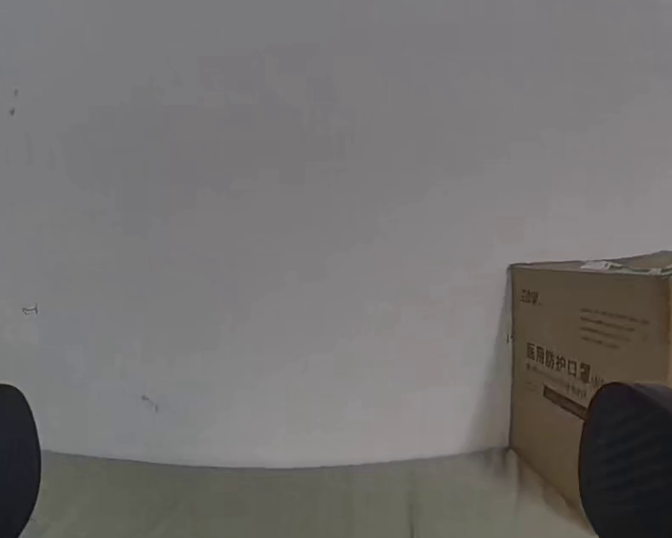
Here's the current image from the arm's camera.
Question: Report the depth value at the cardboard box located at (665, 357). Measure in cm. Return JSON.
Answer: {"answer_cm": 64.5}

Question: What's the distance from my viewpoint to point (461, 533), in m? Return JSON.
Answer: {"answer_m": 0.850}

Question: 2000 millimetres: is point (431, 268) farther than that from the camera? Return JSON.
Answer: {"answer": false}

